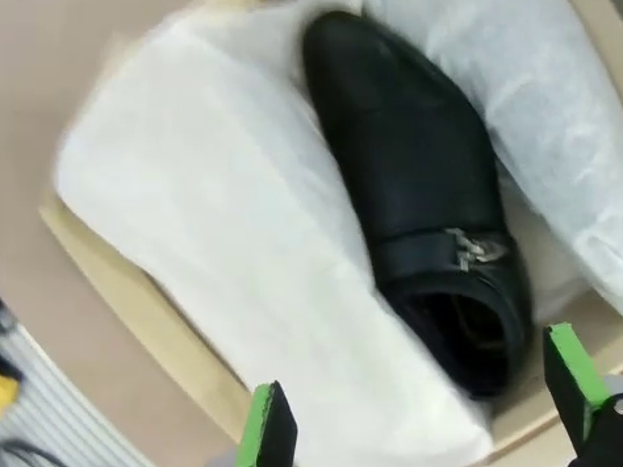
line length the surface at (313, 245) to the surface at (459, 284): 8.7 cm
the surface at (239, 422) to the surface at (176, 151) straight line: 26.7 cm
3D dist the surface at (220, 255) to the surface at (230, 23): 15.2 cm
deeper of the surface at (220, 255) and the surface at (230, 23): The surface at (220, 255)
measured depth of the surface at (176, 151): 27.3 cm
camera-to-surface at (239, 422) distance: 41.8 cm
distance camera to the surface at (369, 278): 26.8 cm
